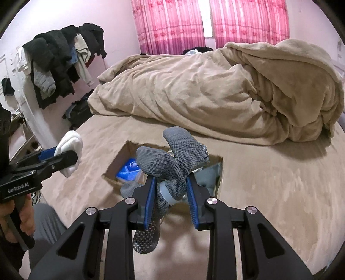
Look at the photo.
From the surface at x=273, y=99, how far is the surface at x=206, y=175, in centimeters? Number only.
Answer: 30.9
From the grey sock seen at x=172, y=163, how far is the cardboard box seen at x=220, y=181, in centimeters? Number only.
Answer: 15.9
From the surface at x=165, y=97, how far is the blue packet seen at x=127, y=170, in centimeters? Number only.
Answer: 27.5
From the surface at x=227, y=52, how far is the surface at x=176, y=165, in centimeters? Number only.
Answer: 54.4
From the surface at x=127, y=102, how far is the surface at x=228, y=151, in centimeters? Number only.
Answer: 43.8
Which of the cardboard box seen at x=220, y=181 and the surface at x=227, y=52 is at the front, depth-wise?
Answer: cardboard box seen at x=220, y=181
